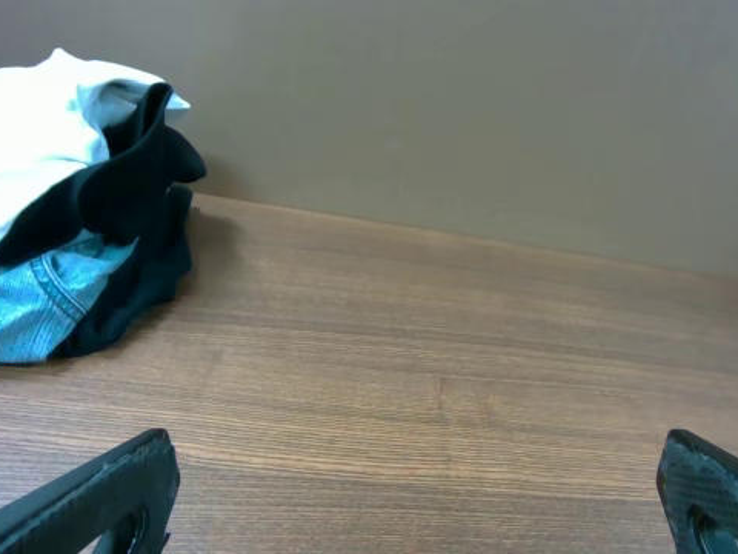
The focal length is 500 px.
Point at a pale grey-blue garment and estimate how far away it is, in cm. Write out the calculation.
Location: (6, 310)
Endpoints: (25, 264), (45, 357)
Size in pixels = √((45 - 25)² + (357 - 264)²) = 95 px
Physical size ≈ 5.9 cm
Depth = focal length × physical size / size in pixels = 500 × 5.9 / 95 = 31.1 cm
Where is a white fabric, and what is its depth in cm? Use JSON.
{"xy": [19, 117], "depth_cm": 32.5}
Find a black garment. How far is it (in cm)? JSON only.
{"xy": [102, 200], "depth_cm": 35.8}
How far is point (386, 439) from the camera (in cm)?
32.6
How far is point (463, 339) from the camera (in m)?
0.44
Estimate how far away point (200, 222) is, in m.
0.53
